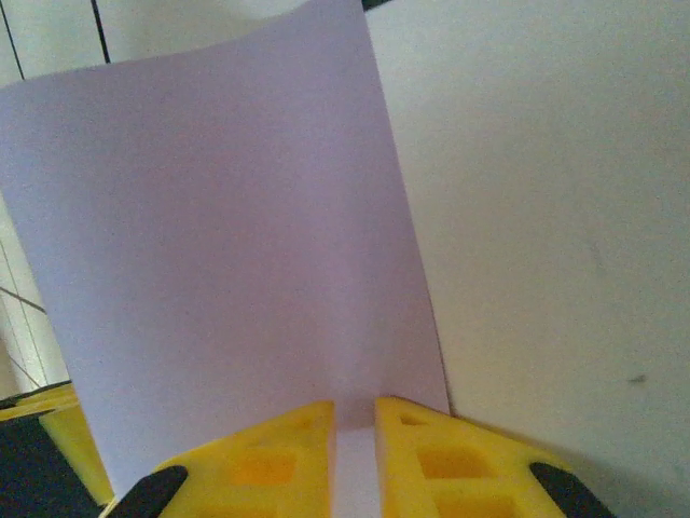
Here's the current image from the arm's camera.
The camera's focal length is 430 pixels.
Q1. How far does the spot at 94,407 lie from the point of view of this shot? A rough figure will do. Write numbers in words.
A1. Ten centimetres

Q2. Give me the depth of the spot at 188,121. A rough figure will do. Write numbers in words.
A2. Ten centimetres

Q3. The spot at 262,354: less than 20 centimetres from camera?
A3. Yes

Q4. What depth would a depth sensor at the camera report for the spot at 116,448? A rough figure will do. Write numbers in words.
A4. Eleven centimetres

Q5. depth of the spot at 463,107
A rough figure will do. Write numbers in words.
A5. Six centimetres

